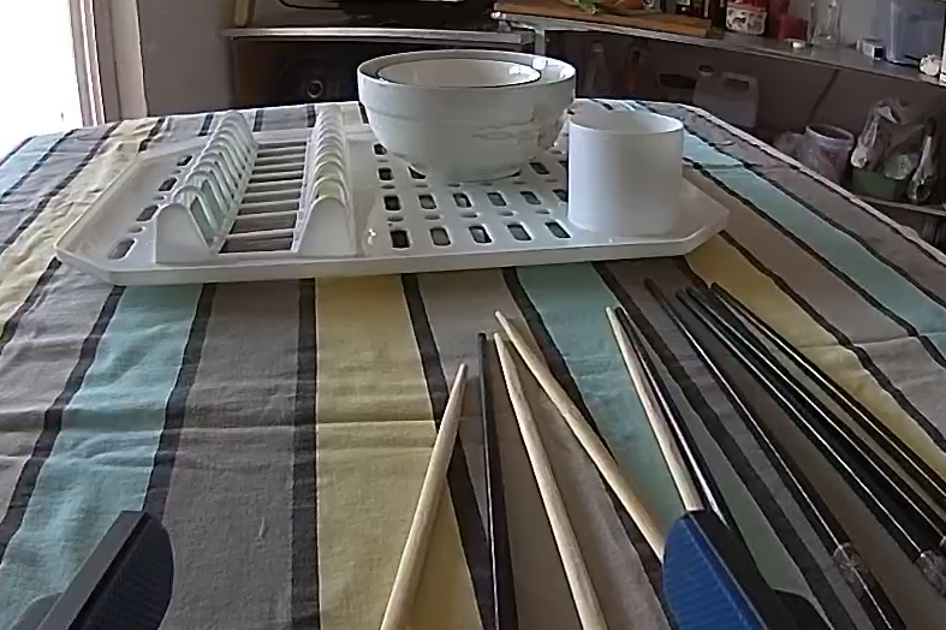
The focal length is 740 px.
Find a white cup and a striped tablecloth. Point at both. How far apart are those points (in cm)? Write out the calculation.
White cup: pixel (625, 171), depth ~ 39.0 cm
Striped tablecloth: pixel (214, 393), depth ~ 28.8 cm
Gap in the image plane ~ 22.5 cm
Depth gap = 39.0 - 28.8 = 10.2 cm
Straight-line distance = sqrt(gap in the image plane**2 + depth gap**2) = sqrt(22.5**2 + 10.2**2) = 24.7 cm
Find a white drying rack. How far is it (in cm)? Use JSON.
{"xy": [142, 249], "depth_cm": 39.6}
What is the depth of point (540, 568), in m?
0.211
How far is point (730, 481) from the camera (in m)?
0.243
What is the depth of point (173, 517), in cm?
22.8
